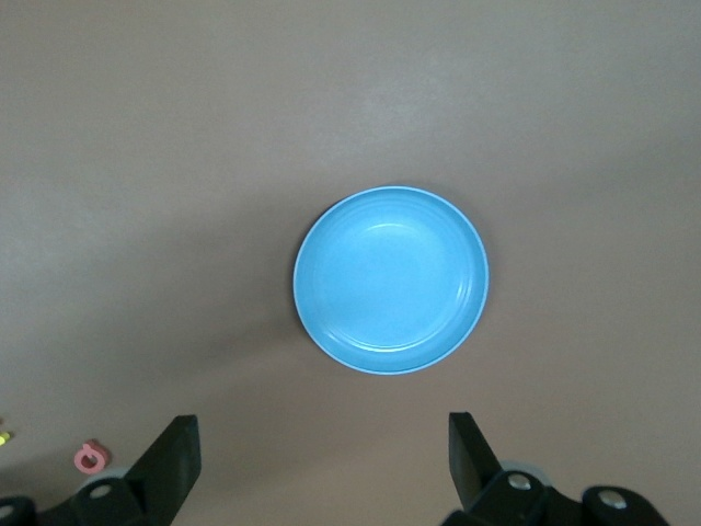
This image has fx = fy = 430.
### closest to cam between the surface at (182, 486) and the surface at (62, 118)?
the surface at (182, 486)

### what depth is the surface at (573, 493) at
roughly 52.5 centimetres

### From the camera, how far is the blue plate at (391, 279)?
roughly 44.7 centimetres

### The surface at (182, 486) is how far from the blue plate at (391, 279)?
roughly 33.2 centimetres

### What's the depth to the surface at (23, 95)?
roughly 39.3 centimetres

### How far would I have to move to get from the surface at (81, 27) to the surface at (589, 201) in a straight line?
roughly 52.4 centimetres

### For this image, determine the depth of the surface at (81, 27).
roughly 38.4 centimetres

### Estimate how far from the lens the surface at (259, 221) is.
roughly 43.1 centimetres

